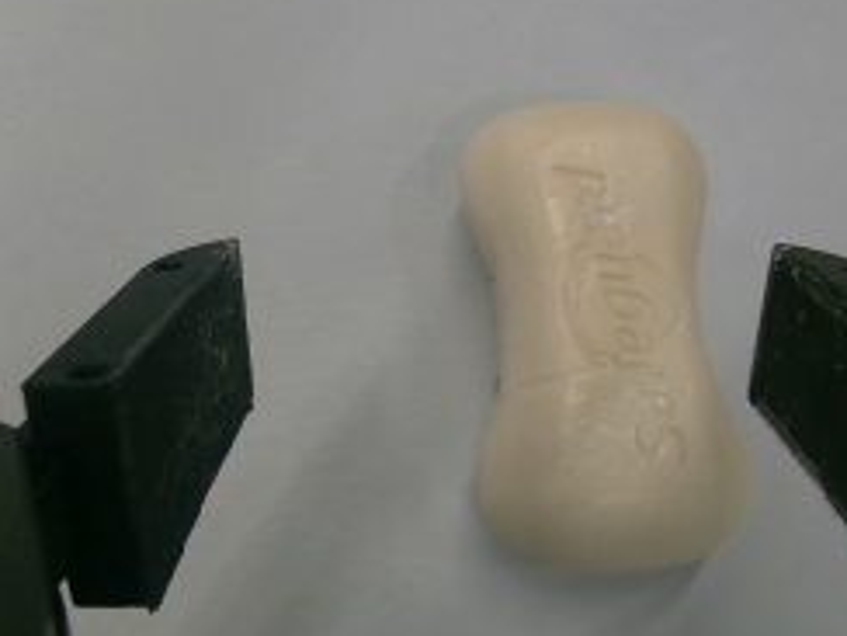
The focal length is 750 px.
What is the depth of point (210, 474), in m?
0.09
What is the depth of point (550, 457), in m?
0.13
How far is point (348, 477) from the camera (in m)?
0.16
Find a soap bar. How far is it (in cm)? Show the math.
Position in the image: (609, 484)
Opposite edges: (591, 106), (617, 567)
Apparent size = √((617 - 591)² + (567 - 106)²) = 462 px
True size ≈ 8.9 cm
Depth = focal length × true size / apparent size = 750 × 8.9 / 462 = 14.4 cm
